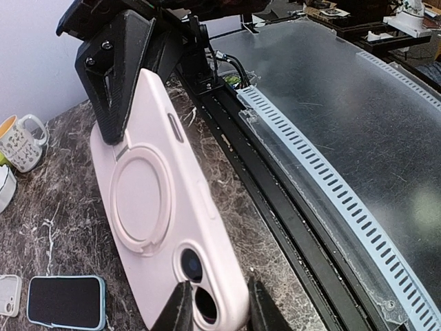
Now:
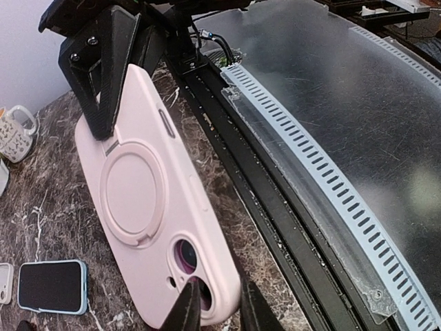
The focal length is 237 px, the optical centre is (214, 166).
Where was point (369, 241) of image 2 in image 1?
[381, 256]
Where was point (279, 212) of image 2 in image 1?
[299, 231]
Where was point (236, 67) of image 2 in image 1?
[251, 89]
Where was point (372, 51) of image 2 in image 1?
[379, 76]
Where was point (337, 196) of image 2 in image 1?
[352, 215]
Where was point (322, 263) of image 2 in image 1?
[340, 278]
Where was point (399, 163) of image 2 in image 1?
[406, 184]
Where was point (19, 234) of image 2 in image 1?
[28, 246]
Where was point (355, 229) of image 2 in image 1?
[368, 246]
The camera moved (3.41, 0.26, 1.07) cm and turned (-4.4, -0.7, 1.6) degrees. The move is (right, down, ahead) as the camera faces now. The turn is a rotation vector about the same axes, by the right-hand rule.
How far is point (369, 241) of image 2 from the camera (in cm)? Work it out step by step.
Match in image 1: (381, 256)
Lens distortion: too large to triangulate
Estimated depth ≈ 21.3 cm
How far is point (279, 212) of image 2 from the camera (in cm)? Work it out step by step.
Match in image 1: (299, 231)
Lens distortion: too large to triangulate
Estimated depth ≈ 26.1 cm
